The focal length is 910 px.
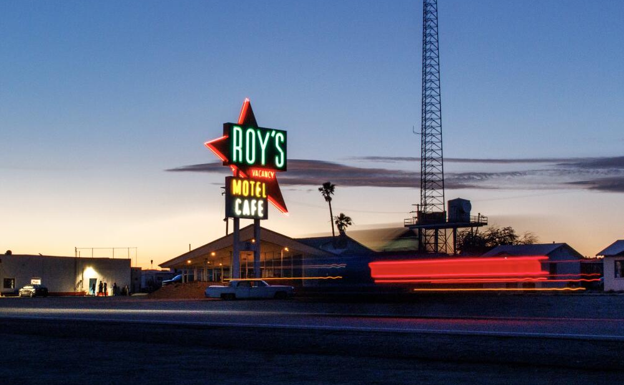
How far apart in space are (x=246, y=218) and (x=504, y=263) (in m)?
18.9

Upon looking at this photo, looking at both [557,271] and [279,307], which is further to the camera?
[557,271]

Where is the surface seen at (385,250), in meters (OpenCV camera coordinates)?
(4.87, 3.83, 60.06)

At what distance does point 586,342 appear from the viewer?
16.3 m

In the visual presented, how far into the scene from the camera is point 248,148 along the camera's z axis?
5758 centimetres

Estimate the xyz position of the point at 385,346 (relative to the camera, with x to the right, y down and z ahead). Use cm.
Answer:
(136, 285, 1700)

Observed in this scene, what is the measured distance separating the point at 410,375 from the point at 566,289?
1827 inches

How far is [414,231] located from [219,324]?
1996 inches

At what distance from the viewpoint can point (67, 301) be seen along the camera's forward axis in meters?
58.8

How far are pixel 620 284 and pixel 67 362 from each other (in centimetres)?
5856

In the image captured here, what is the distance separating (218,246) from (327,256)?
80.1 ft

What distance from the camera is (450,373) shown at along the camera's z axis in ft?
41.6

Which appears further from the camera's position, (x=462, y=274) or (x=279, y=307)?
(x=462, y=274)

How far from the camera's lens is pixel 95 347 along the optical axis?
58.8 ft

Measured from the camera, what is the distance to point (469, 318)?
24.6 meters

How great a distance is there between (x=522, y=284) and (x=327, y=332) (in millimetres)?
28490

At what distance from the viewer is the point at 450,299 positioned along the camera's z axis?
45.9 meters

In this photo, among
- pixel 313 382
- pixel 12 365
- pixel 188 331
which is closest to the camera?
pixel 313 382

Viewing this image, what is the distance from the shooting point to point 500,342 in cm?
1666

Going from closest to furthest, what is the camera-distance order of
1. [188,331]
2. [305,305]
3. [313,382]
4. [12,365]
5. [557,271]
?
[313,382] < [12,365] < [188,331] < [305,305] < [557,271]

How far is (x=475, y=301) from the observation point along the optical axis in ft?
138

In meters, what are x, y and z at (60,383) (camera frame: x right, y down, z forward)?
(-3.37, 2.56, 12.26)

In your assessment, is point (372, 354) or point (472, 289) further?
point (472, 289)
